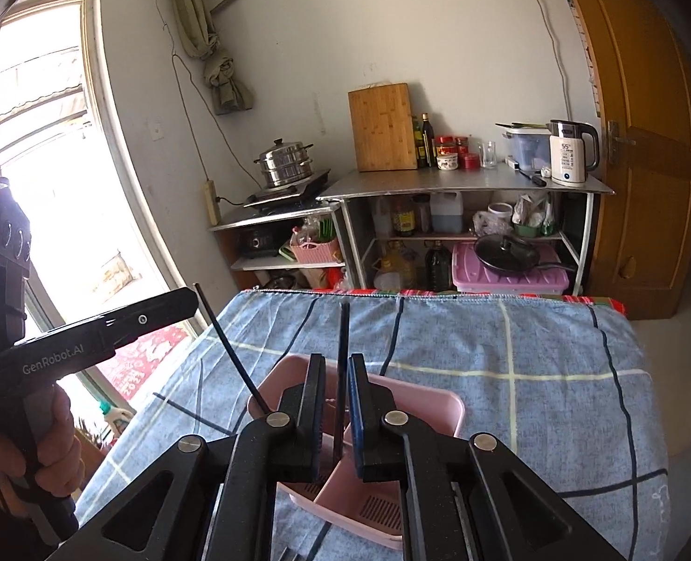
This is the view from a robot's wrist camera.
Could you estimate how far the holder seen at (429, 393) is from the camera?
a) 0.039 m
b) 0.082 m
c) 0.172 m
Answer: c
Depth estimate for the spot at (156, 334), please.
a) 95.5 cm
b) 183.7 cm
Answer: b
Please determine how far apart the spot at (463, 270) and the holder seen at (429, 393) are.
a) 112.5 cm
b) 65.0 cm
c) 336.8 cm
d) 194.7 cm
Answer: a
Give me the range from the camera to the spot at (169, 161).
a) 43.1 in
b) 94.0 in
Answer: a
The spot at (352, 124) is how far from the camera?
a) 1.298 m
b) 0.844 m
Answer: a
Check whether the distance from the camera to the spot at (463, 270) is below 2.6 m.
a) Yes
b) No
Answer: a
